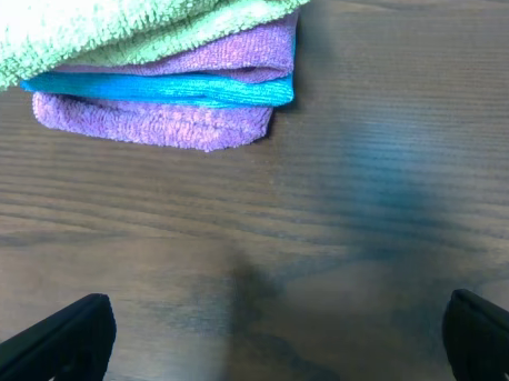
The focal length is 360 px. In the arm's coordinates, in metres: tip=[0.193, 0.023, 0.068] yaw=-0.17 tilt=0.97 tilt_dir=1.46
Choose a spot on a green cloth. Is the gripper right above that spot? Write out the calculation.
Green cloth: pixel (0, 30)
Going straight down, the gripper lands at: (282, 339)
Gap right in the image ≈ -0.103 m
Gap up in the image ≈ 0.100 m
Image right, in the arm's axes = (cos(yaw), sin(yaw)) = (cos(-0.17), sin(-0.17)) = (0.986, -0.169)
Image up, in the arm's axes = (-sin(yaw), cos(yaw)) = (0.169, 0.986)
Move = gap right × image right + gap up × image up = -0.103 × (0.986, -0.169) + 0.100 × (0.169, 0.986) = (-0.085, 0.116) m
New position = tip + move = (0.193, 0.023) + (-0.085, 0.116) = (0.108, 0.139) m
Length of the move = √((-0.085)² + 0.116²) = 0.144 m
Lined up (within 0.02 m)? 0.144 ≥ 0.02, so no
